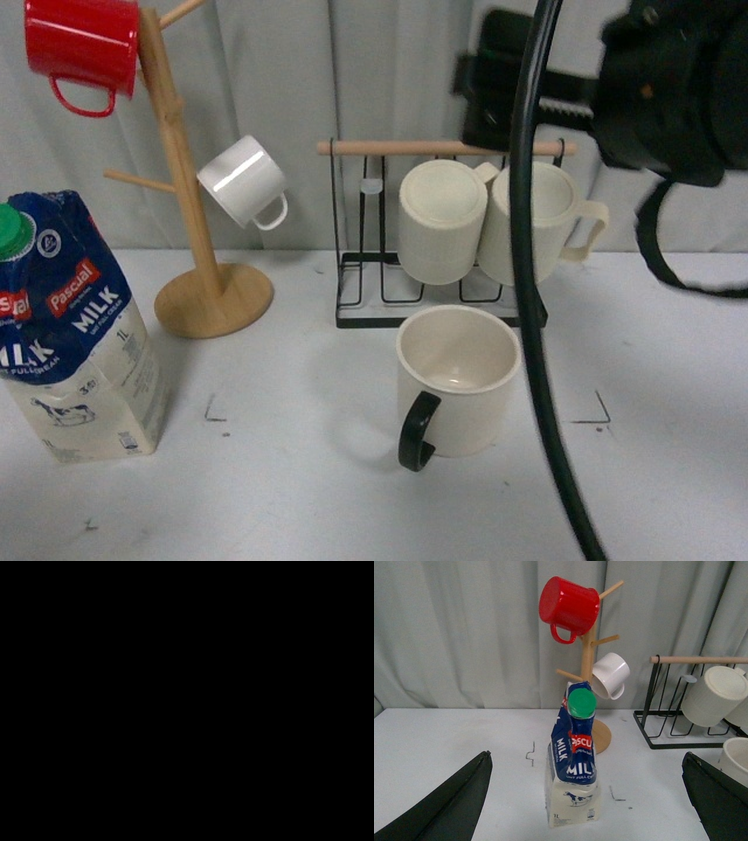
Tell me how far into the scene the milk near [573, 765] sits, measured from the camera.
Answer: 25.8cm
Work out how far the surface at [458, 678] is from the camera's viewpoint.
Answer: 54.2cm
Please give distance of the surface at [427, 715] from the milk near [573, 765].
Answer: 48.3cm
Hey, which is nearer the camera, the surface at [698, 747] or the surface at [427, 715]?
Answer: The surface at [698, 747]
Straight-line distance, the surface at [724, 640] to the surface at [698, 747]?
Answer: 23.2cm
